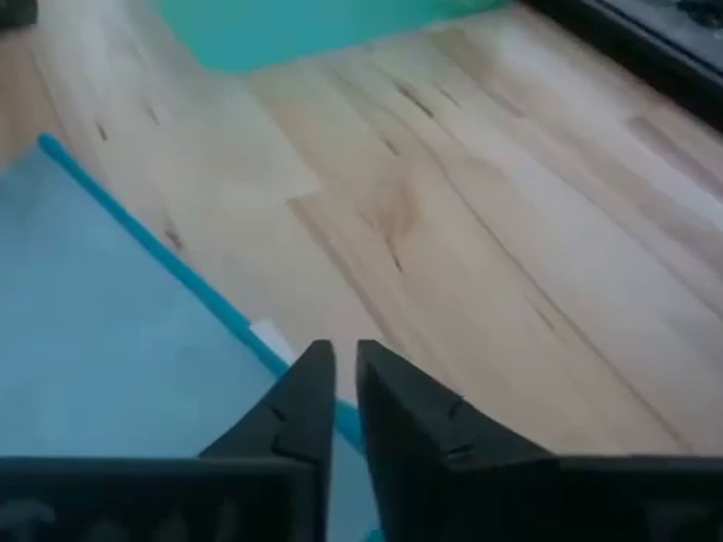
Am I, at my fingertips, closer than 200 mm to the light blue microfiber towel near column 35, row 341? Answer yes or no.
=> yes
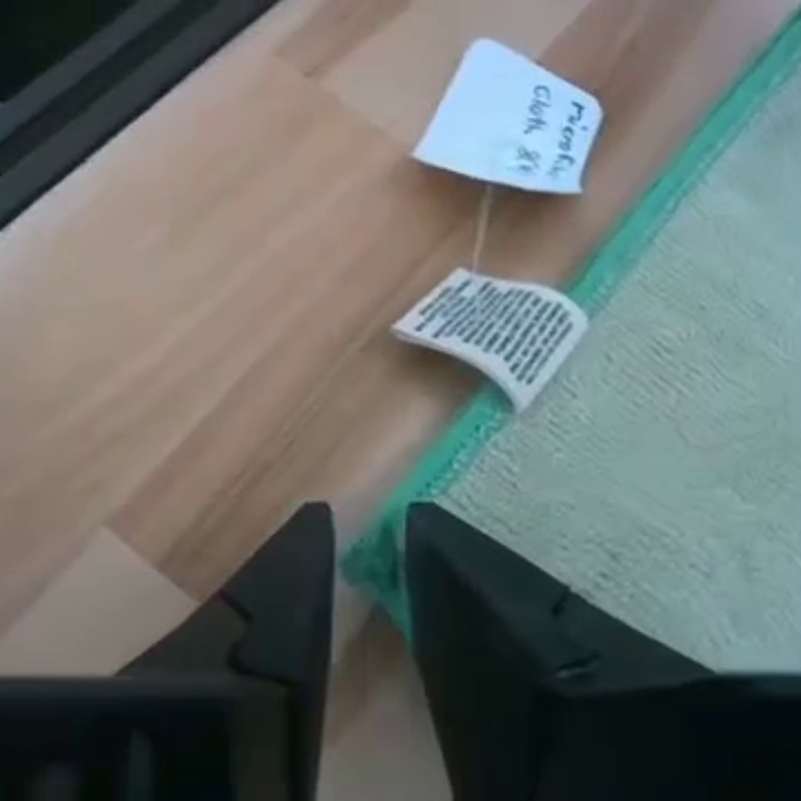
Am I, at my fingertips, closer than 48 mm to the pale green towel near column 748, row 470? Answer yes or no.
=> no
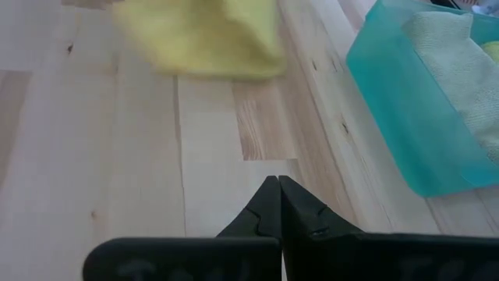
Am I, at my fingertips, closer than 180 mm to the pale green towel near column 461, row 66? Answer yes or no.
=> no
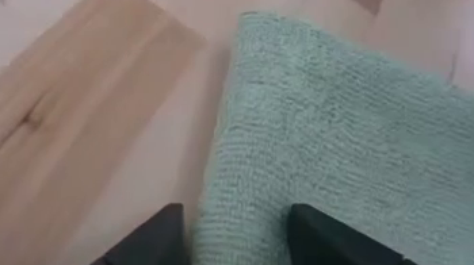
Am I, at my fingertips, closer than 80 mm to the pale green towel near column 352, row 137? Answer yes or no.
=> yes
